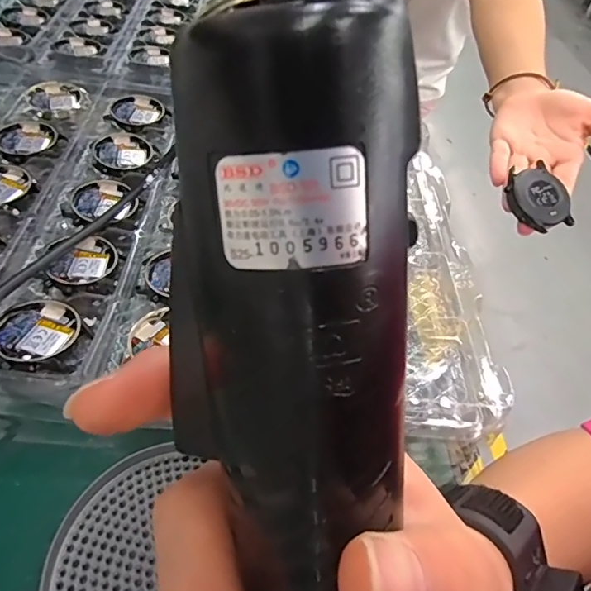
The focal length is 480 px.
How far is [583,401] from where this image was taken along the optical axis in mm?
1219

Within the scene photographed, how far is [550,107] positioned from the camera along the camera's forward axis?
0.408 m

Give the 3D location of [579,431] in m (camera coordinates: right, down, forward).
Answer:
(0.162, 0.078, 0.279)

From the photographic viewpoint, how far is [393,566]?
0.256 feet

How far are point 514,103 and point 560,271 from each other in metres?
1.273

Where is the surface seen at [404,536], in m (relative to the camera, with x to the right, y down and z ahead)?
(0.020, 0.043, 0.088)

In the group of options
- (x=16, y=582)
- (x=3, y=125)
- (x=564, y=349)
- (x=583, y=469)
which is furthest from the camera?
(x=564, y=349)

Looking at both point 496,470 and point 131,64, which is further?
point 131,64

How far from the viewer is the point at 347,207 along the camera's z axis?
67 millimetres

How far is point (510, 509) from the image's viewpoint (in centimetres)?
18.8

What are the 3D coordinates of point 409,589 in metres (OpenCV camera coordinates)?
(0.018, 0.047, 0.078)

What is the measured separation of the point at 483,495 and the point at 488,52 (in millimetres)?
492

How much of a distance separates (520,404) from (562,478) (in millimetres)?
1091

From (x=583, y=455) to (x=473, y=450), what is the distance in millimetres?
56

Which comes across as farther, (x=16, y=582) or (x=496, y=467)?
(x=496, y=467)

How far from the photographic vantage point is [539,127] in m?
0.405

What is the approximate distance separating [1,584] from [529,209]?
1.243 feet

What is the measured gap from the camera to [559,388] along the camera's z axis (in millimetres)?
1242

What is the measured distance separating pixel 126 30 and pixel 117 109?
0.159 meters

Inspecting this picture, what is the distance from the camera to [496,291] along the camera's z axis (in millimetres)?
1389

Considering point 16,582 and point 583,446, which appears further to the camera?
point 583,446

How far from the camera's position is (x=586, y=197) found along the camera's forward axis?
5.917 ft

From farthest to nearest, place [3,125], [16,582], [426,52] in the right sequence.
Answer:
1. [426,52]
2. [3,125]
3. [16,582]
